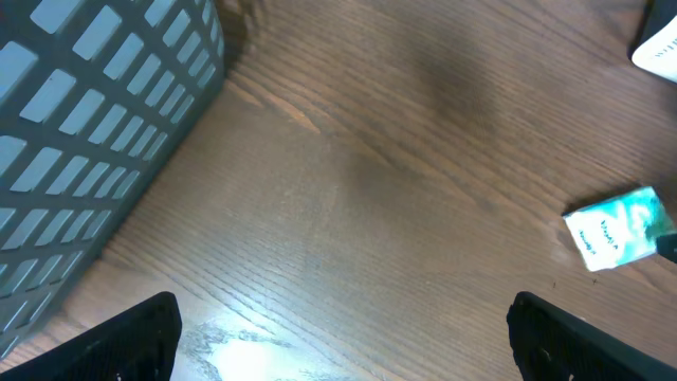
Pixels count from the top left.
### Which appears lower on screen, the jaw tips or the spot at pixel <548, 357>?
the spot at pixel <548, 357>

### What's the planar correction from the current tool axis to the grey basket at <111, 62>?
119 mm left, 54 mm up

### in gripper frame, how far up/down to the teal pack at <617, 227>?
88 mm down

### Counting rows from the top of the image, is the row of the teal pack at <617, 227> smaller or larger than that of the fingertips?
smaller

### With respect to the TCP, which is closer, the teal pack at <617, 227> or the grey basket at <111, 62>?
the grey basket

